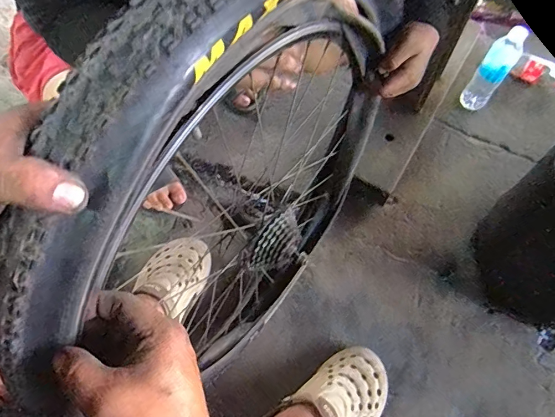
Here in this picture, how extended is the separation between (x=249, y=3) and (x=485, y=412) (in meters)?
0.781

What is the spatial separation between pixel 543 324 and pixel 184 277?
693 mm

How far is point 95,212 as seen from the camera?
26.2cm

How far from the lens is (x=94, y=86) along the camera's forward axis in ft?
0.793

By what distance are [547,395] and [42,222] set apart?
863 mm

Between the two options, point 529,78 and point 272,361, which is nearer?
point 272,361

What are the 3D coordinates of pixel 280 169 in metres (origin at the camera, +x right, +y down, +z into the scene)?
(0.007, -0.086, 0.939)

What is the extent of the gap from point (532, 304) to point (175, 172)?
78.3 cm

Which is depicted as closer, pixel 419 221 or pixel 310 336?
pixel 310 336

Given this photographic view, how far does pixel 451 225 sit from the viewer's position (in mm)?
898

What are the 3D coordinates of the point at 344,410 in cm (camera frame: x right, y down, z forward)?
(11.1, 33.2, 68.8)

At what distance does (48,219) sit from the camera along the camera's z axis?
0.255 meters

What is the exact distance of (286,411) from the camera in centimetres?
66.7

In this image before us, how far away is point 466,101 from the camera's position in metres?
1.030

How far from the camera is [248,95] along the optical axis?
3.303 ft

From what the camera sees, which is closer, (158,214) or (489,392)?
(489,392)

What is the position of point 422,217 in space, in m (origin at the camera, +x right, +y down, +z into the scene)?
(0.315, 0.019, 0.906)

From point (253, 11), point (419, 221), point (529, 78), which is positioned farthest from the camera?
point (529, 78)

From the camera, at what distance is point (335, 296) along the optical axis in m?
0.836

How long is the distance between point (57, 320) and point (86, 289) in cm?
2.7

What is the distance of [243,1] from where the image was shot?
0.889 ft

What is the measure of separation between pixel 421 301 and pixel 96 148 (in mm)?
738

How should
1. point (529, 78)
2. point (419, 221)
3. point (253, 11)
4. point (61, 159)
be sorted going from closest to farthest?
point (61, 159)
point (253, 11)
point (419, 221)
point (529, 78)
